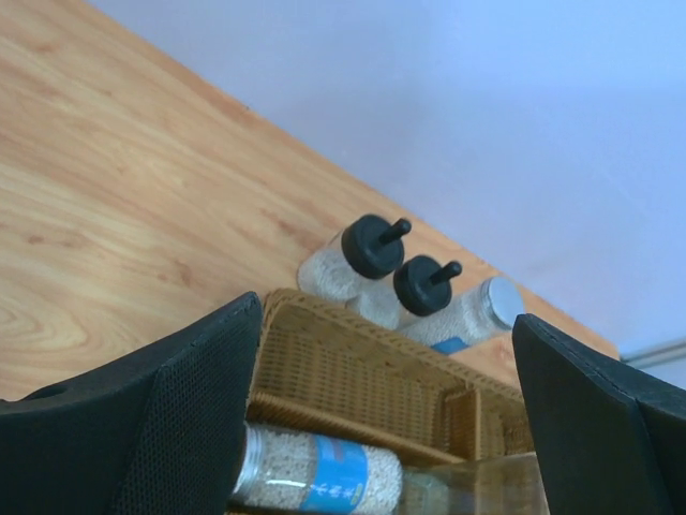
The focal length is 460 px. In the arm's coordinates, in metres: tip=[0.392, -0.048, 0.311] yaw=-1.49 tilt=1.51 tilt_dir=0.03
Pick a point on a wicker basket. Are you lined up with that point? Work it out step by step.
Wicker basket: at (353, 383)
Where the gripper would land if lowered straight down: (143, 468)
Error right in the picture ≈ 0.174 m
Error up in the picture ≈ 0.108 m
Picture right, in the arm's axes = (cos(yaw), sin(yaw)) = (cos(-1.49), sin(-1.49)) = (0.081, -0.997)
Picture up, in the arm's axes = (-sin(yaw), cos(yaw)) = (0.997, 0.081)
Move = error right × picture right + error up × picture up = 0.174 × (0.081, -0.997) + 0.108 × (0.997, 0.081) = (0.122, -0.165) m
Goal = tip + move = (0.392, -0.048) + (0.122, -0.165) = (0.514, -0.213) m
Length of the move = √(0.122² + (-0.165)²) = 0.205 m
Lined up (within 0.02 m)? 0.205 ≥ 0.02, so no
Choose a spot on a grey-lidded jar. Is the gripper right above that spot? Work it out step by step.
Grey-lidded jar: at (361, 256)
Where the gripper would land if lowered straight down: (143, 468)
Error right in the picture ≈ 0.108 m
Error up in the picture ≈ 0.183 m
Picture right, in the arm's axes = (cos(yaw), sin(yaw)) = (cos(-1.49), sin(-1.49)) = (0.081, -0.997)
Picture up, in the arm's axes = (-sin(yaw), cos(yaw)) = (0.997, 0.081)
Move = error right × picture right + error up × picture up = 0.108 × (0.081, -0.997) + 0.183 × (0.997, 0.081) = (0.191, -0.093) m
Goal = tip + move = (0.392, -0.048) + (0.191, -0.093) = (0.583, -0.141) m
Length of the move = √(0.191² + (-0.093)²) = 0.212 m
Lined up (within 0.02 m)? 0.212 ≥ 0.02, so no
